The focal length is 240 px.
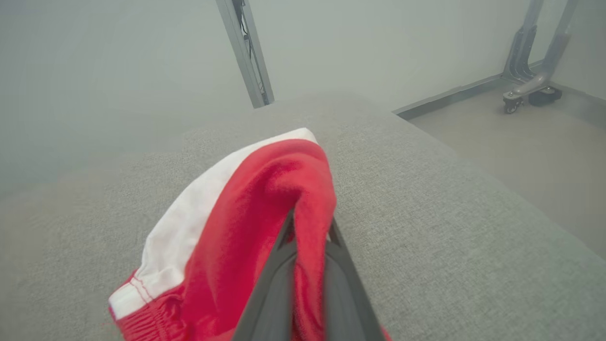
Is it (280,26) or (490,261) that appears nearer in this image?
(490,261)

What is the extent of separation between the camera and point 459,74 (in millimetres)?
868

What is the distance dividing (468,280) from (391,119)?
0.643ft

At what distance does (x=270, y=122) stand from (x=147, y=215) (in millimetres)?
185

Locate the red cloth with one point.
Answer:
(267, 220)

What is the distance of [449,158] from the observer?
0.220 metres

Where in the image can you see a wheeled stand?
[529, 88]

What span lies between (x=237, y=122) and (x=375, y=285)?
293 millimetres

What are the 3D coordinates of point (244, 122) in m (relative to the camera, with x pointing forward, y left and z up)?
(0.353, 0.086, 0.070)

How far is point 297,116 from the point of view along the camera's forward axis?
0.337m

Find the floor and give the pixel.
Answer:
(529, 142)

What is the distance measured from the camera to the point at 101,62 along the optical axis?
19.13 inches

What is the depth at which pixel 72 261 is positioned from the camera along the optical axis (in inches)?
7.82

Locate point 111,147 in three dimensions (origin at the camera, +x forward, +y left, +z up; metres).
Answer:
(0.592, 0.476, 0.056)

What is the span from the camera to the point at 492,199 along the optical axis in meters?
0.179

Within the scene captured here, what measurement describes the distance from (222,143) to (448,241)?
0.269m

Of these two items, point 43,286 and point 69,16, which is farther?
point 69,16

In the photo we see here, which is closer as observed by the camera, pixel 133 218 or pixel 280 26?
pixel 133 218

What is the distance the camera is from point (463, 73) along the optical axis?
87.2 centimetres

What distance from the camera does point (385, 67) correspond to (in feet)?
2.440
